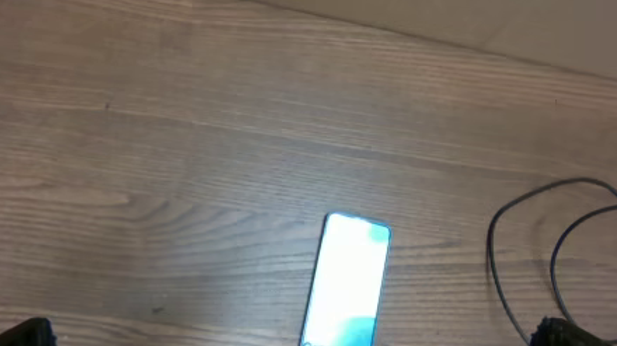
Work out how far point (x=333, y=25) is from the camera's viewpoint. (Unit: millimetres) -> approximately 569 mm
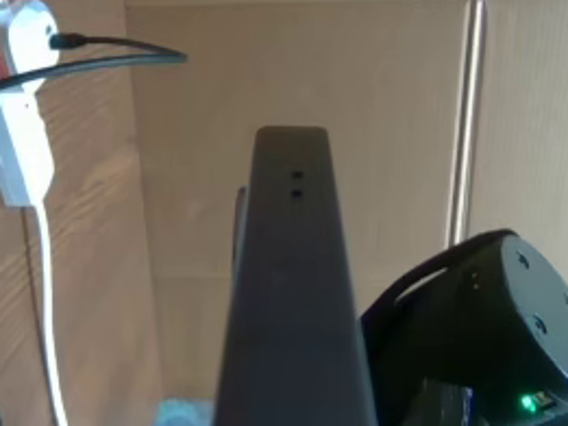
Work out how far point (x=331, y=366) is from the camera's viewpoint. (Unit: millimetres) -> approximately 82 mm
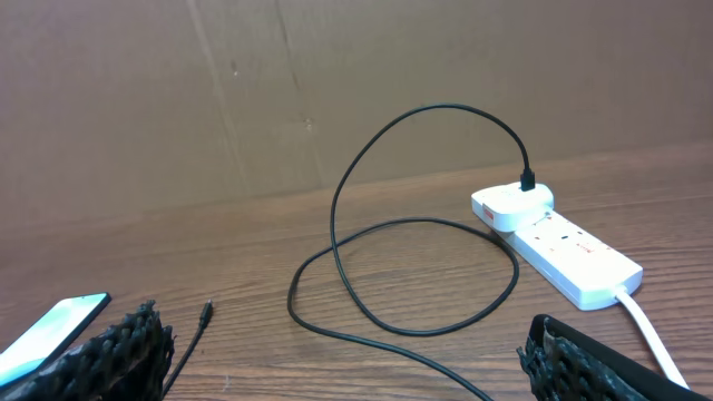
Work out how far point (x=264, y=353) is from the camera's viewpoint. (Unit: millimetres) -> approximately 335 mm
